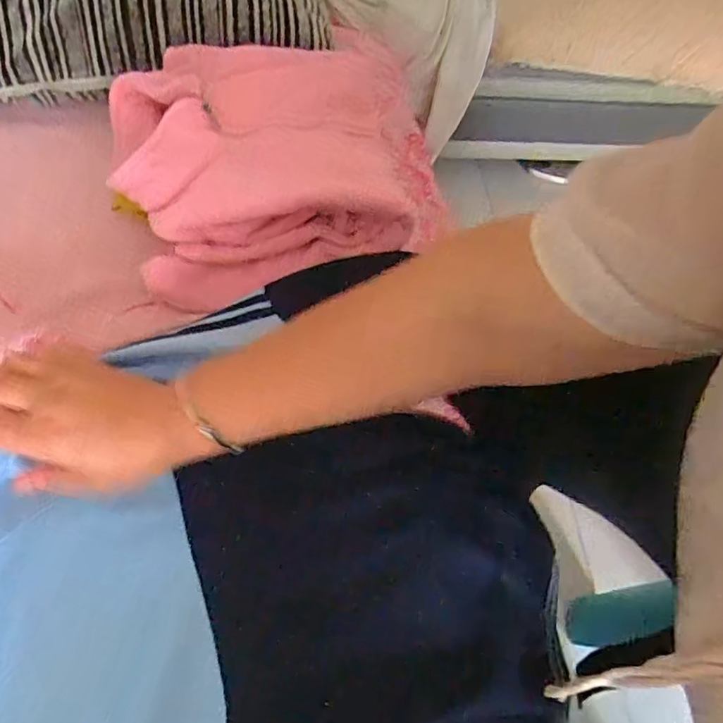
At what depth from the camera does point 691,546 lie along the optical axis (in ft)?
0.869

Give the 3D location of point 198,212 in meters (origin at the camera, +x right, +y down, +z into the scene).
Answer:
(-0.142, -0.130, 0.483)

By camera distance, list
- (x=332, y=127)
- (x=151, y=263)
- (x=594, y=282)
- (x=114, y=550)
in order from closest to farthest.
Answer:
(x=594, y=282), (x=114, y=550), (x=151, y=263), (x=332, y=127)

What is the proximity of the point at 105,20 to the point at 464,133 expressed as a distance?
103.7 centimetres

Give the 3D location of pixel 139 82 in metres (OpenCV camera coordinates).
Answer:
(-0.233, -0.293, 0.580)

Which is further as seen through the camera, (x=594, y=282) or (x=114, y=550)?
(x=114, y=550)

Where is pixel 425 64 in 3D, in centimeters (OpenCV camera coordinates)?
(13.5, -62.0, 115.5)

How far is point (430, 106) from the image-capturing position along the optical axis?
52.26 inches

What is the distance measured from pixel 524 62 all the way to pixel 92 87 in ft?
3.105

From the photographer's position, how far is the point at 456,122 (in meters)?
1.429

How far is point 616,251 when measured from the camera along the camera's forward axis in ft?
0.767

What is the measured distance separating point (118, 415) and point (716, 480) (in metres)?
0.329

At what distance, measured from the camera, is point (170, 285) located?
1.579 ft

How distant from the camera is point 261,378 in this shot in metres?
0.349

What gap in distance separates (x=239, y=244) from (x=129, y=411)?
0.654ft

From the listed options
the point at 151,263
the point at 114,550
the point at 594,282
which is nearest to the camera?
the point at 594,282

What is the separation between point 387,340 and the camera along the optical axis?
0.325 meters

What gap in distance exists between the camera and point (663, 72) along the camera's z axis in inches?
53.02

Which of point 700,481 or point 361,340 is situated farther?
point 361,340

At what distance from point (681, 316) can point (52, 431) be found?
0.353m

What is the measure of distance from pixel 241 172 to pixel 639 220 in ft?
1.238

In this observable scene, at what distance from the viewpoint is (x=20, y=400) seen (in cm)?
35.6

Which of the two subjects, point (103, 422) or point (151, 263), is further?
point (151, 263)
